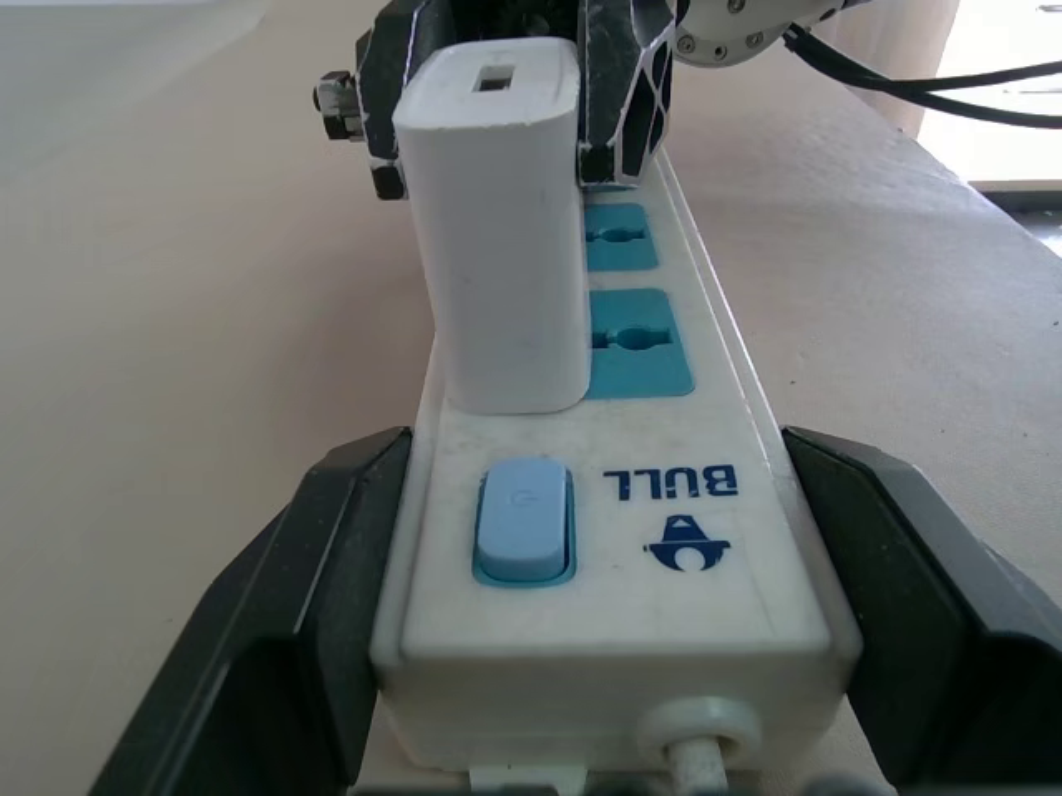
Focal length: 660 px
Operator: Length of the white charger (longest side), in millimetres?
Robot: Approximately 57 mm.
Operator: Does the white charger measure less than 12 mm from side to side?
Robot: No.
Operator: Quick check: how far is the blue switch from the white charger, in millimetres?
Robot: Approximately 37 mm.
